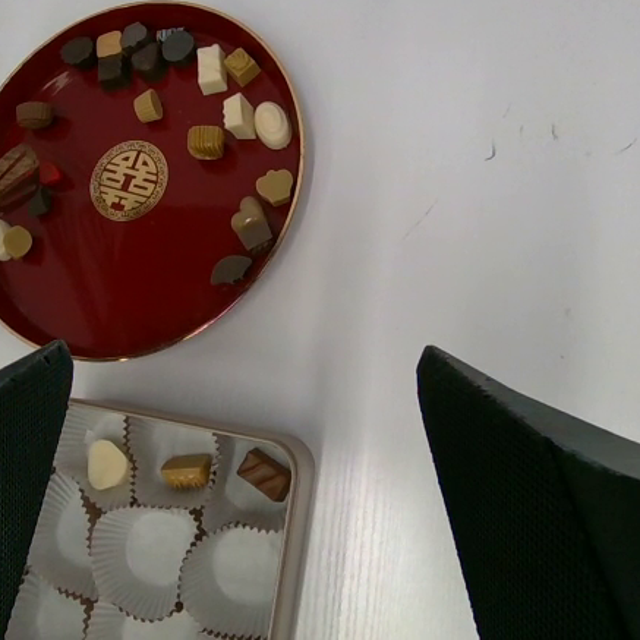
### Should a planner that only sees the left half of the picture be able to grasp the gold emblem?
yes

### With x growing to the right, is centre_x minus the gold emblem's x greater than zero?
yes

